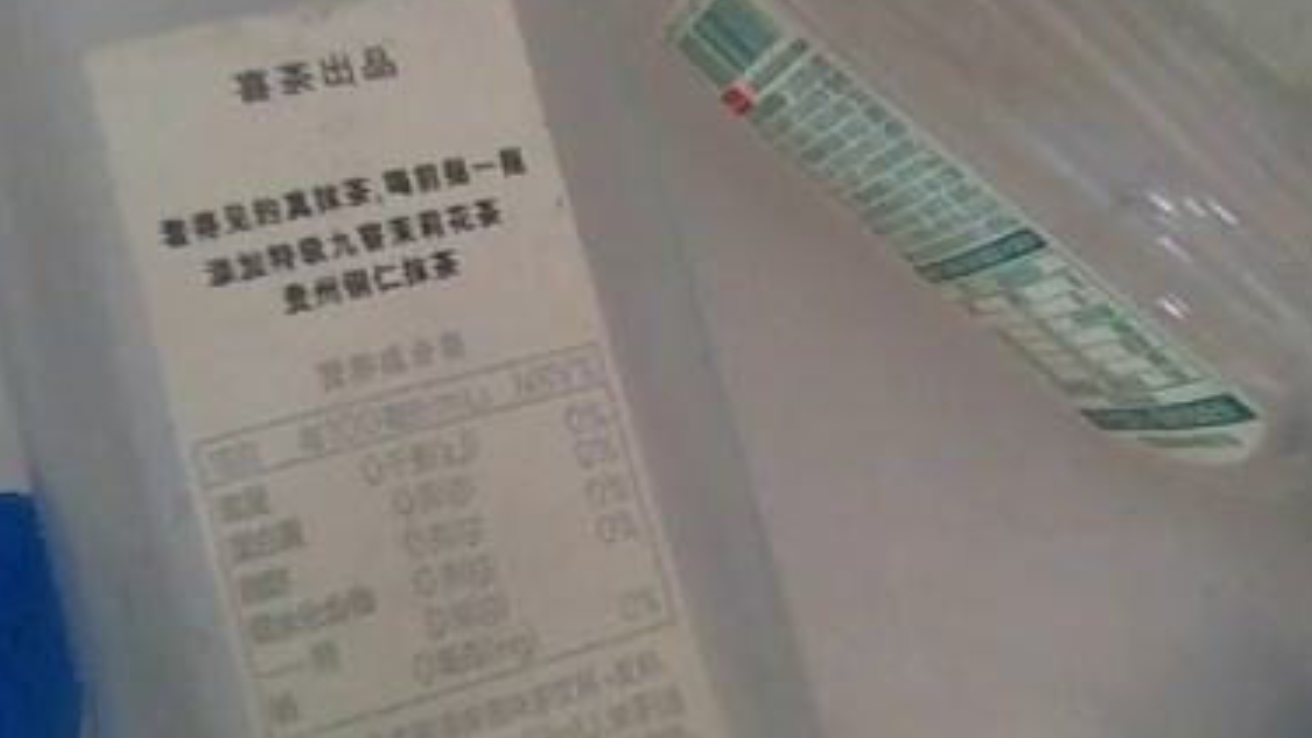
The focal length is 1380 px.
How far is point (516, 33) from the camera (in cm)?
11.0
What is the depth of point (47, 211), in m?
0.102
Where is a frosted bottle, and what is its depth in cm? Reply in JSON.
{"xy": [456, 732], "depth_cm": 10.0}
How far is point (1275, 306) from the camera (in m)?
0.127
